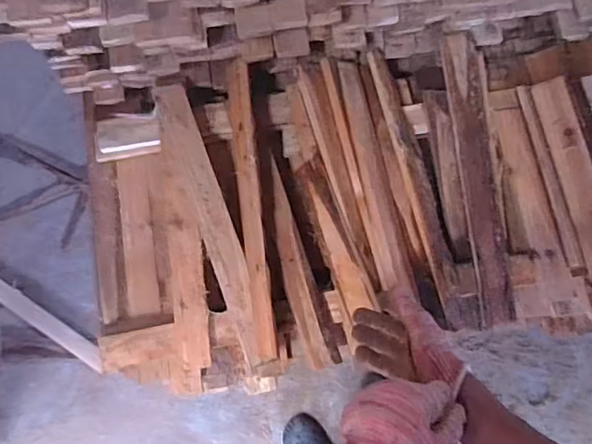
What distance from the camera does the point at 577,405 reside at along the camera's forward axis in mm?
1262

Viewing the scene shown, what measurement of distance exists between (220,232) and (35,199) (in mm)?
744

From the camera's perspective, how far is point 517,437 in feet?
1.516

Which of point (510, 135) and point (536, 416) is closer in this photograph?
point (510, 135)

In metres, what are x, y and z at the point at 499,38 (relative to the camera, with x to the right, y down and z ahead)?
(0.379, -0.341, 0.972)

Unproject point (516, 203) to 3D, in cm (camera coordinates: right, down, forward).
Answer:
(38.7, -3.3, 91.6)

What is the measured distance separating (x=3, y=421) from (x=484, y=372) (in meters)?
1.167

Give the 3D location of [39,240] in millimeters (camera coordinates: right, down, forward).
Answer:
(-661, 48, 1347)

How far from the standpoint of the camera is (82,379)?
4.272 ft

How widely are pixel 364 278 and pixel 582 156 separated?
429 millimetres

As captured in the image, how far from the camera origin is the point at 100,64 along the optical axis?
0.875 m

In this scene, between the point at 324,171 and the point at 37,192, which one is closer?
the point at 324,171

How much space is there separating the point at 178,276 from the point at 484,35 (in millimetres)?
705

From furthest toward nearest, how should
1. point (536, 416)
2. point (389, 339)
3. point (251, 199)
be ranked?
point (536, 416)
point (251, 199)
point (389, 339)

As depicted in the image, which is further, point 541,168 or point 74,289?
point 74,289

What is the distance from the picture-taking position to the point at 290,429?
1.244 m

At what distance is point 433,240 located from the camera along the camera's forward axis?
2.828 ft

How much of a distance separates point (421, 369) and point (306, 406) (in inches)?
30.03

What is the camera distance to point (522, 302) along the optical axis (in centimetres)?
93.3

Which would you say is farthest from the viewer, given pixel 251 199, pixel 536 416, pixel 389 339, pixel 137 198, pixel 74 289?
pixel 74 289

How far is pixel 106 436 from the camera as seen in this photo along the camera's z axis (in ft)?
4.217

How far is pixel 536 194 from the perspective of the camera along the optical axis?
0.902 meters

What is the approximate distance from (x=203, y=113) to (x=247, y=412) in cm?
73.2
